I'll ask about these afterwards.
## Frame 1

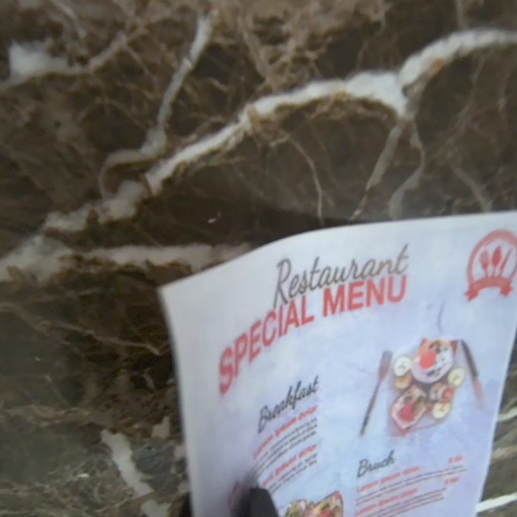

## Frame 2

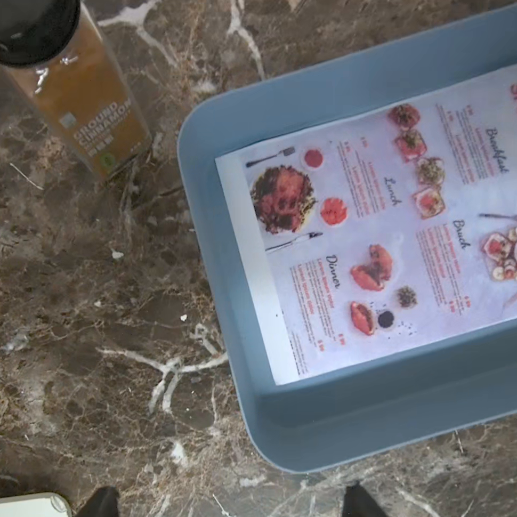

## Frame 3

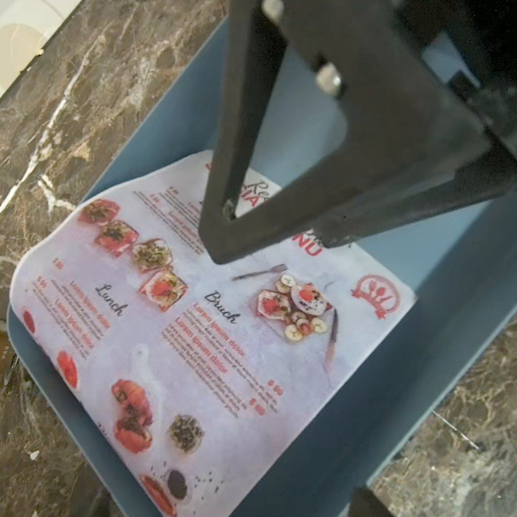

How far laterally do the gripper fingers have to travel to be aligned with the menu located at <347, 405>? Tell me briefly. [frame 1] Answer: Looks like 3.9cm to the right.
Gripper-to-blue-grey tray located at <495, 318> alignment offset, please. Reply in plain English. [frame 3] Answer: Needs 9.8cm to the right and 2.4cm up to point at the blue-grey tray located at <495, 318>.
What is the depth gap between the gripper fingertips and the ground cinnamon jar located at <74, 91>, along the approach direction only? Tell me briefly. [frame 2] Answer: Around 11.7cm to go.
